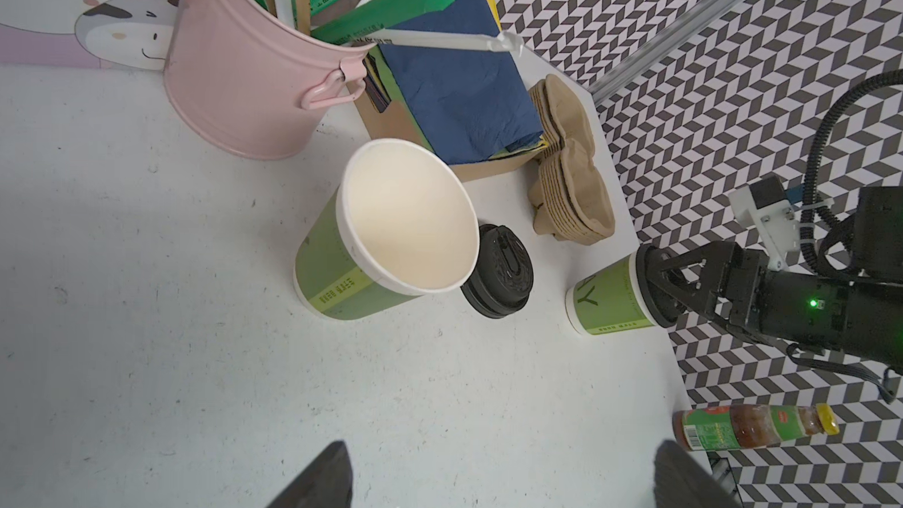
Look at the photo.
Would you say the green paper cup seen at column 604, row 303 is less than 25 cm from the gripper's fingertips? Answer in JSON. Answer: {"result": false}
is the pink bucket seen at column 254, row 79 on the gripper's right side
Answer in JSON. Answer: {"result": false}
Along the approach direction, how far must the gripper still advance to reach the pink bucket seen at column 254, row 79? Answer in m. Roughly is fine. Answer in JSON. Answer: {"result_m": 0.17}
